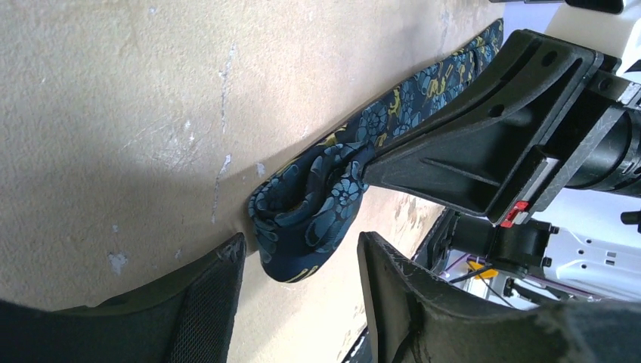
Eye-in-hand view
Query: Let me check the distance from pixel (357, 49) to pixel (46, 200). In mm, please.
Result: 176 mm
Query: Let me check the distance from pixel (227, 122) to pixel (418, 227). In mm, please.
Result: 342 mm
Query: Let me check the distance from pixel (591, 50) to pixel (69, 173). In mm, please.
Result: 216 mm
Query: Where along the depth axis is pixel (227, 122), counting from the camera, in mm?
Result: 136 mm
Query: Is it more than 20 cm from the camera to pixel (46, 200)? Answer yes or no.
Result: no
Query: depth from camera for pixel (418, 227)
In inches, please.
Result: 16.7 in
